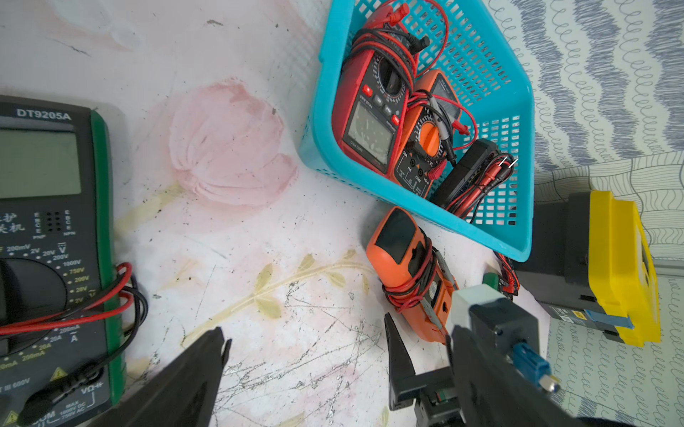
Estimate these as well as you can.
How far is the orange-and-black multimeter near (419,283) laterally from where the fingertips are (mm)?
Looks like 92 millimeters right.
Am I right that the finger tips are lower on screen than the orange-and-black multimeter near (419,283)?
Yes.
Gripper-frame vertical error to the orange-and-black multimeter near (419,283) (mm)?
Move 107 millimeters down.
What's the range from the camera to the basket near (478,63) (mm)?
Its depth is about 342 millimeters.
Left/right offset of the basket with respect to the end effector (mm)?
Maybe 201 millimeters right.
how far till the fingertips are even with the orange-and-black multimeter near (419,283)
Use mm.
Looks like 145 millimeters.
